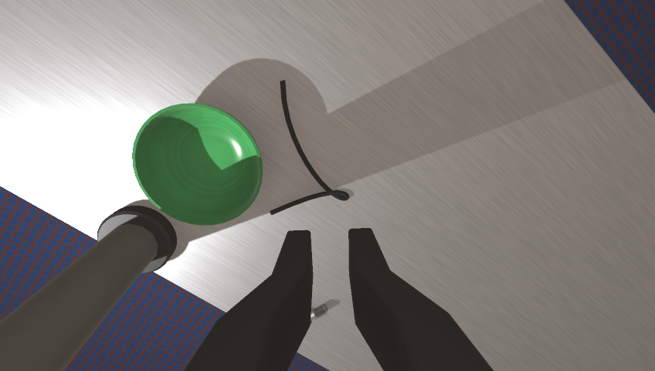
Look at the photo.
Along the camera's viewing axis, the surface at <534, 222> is 432 millimeters out.
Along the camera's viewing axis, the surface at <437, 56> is 352 millimeters out.
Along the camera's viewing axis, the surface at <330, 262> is 437 millimeters out.
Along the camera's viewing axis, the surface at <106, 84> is 345 millimeters out.
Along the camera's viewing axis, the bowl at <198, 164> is 376 millimeters out.
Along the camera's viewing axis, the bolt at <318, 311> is 449 millimeters out.
